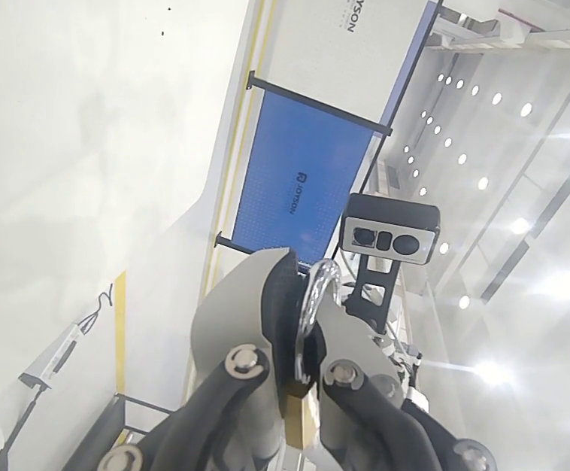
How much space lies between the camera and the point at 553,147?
4770 mm

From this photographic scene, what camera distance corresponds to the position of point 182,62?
40.5 cm

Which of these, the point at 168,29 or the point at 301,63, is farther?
the point at 301,63

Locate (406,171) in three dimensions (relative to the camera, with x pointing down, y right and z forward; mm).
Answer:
(-1308, 2478, 7427)

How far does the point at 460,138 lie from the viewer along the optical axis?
263.30 inches

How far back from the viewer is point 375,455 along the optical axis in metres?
0.07

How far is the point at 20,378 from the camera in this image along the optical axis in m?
1.29

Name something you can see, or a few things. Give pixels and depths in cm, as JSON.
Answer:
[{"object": "steel shackle", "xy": [324, 281], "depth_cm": 12.0}]

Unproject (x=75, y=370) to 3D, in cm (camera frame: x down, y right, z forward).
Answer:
(63.2, -99.3, 165.9)

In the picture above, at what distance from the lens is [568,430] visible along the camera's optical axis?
11.375 feet

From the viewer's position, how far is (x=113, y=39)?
281mm

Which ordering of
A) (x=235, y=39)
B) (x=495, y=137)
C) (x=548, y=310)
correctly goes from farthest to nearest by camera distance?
1. (x=495, y=137)
2. (x=548, y=310)
3. (x=235, y=39)

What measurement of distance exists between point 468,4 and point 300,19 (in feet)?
11.54

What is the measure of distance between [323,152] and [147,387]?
2.43 meters

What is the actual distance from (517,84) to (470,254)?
2771mm

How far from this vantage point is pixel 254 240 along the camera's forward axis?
3.63 m

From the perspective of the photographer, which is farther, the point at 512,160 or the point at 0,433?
the point at 512,160

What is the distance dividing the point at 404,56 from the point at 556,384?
394.1 cm
